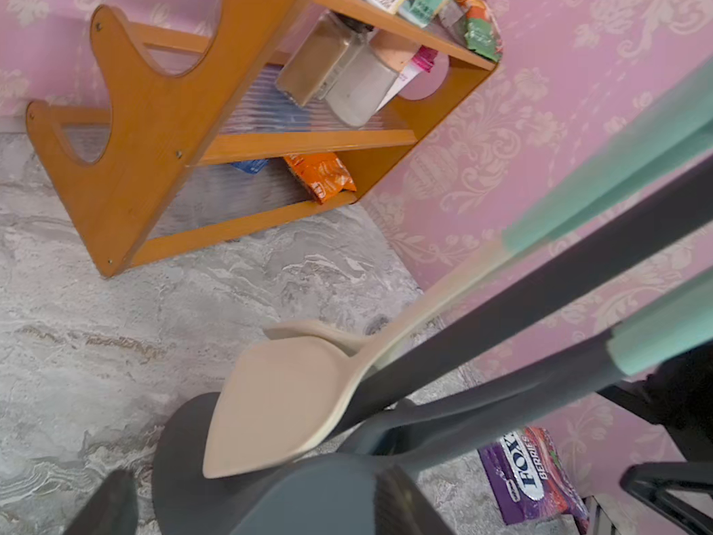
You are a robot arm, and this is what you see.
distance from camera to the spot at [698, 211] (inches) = 7.8
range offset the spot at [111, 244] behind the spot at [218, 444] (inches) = 3.6
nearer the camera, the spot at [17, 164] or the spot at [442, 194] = spot at [17, 164]
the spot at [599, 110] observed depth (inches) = 28.5
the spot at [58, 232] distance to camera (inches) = 14.6
